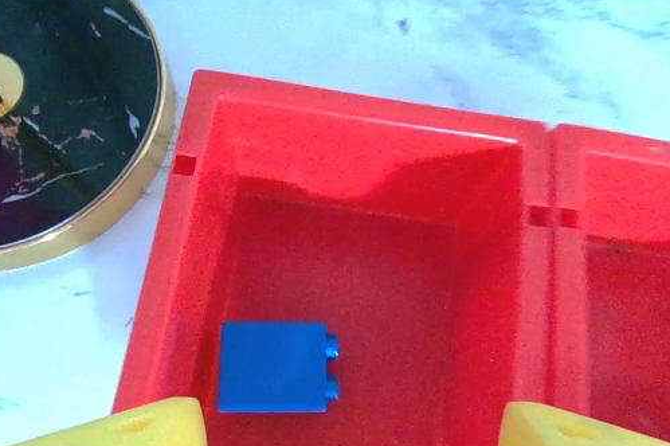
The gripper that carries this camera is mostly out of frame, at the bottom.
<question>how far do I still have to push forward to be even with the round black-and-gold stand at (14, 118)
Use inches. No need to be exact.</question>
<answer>6 in</answer>
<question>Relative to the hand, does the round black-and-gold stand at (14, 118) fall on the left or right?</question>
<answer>Left</answer>
